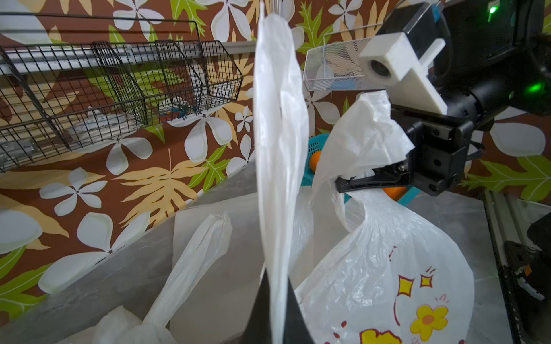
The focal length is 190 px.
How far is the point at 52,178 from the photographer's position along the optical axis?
14.62 inches

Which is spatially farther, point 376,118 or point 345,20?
point 345,20

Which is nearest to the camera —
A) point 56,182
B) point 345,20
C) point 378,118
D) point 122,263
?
point 378,118

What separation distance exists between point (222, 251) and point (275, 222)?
25.7 cm

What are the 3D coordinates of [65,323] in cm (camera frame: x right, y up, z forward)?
(-37.5, -25.9, 34.6)

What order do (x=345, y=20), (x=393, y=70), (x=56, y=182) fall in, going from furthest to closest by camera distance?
(x=345, y=20)
(x=56, y=182)
(x=393, y=70)

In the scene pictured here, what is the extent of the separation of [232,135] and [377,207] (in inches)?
23.57

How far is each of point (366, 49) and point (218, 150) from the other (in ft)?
1.942

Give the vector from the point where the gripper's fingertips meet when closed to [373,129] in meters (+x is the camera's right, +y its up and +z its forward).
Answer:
(0.064, 0.075, 0.030)

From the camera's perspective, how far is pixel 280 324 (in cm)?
6.2

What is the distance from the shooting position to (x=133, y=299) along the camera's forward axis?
0.374 m

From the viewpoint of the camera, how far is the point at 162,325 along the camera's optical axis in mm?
210

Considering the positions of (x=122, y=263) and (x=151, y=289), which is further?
(x=122, y=263)

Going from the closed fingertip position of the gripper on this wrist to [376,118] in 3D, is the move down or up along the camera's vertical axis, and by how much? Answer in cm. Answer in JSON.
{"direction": "up", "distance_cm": 8.1}

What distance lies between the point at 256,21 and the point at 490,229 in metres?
0.875

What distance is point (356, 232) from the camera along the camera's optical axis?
0.604 feet

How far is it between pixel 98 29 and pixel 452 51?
0.554 m

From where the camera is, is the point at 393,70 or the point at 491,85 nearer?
the point at 393,70

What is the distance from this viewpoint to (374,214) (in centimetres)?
19.5

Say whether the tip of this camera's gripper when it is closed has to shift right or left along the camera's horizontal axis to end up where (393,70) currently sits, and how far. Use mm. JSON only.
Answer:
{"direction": "right", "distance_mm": 89}

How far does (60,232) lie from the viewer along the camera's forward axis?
0.400 m

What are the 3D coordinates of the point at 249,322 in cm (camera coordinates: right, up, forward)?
(-0.8, -4.7, 6.3)

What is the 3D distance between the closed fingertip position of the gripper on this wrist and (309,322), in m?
0.104

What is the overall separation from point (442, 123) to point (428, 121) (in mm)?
10

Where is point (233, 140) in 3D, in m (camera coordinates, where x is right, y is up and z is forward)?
(-0.154, 0.104, 0.726)

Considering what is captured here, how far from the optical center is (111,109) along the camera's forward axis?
414mm

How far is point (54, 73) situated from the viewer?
0.335 metres
